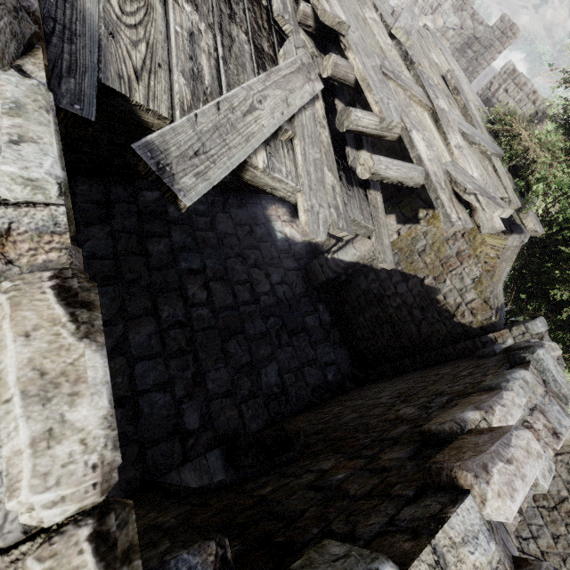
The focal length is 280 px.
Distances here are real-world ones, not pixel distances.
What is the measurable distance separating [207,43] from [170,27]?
1.54ft

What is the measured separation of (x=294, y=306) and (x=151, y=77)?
8.89m

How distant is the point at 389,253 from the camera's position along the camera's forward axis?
580cm

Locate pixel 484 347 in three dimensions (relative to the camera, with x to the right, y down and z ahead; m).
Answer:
(4.86, 1.53, 6.96)

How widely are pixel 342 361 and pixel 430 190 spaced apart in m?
7.49

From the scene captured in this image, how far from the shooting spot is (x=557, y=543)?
6918 millimetres

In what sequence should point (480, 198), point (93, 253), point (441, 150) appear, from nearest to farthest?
1. point (480, 198)
2. point (441, 150)
3. point (93, 253)

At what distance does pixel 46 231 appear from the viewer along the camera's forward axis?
1.01 metres

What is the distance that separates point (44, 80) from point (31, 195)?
724 mm

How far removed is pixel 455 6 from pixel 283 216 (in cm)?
2187

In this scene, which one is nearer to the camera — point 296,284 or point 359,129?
point 359,129

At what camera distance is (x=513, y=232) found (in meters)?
7.25

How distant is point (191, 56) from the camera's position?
111 inches

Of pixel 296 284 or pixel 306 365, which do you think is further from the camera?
pixel 296 284

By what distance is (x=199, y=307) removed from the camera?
28.8ft

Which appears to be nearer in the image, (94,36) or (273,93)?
(94,36)

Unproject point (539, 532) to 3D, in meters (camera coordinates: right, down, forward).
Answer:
(6.41, 6.23, 7.18)

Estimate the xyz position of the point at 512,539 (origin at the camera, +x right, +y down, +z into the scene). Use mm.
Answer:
(1509, 1686, 1890)

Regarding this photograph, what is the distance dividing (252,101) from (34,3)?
2072 millimetres

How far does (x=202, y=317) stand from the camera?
8.68 meters

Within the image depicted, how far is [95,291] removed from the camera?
0.94 meters

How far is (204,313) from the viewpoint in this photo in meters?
8.78

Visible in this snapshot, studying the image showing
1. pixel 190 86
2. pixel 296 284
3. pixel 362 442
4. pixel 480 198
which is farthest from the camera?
pixel 296 284
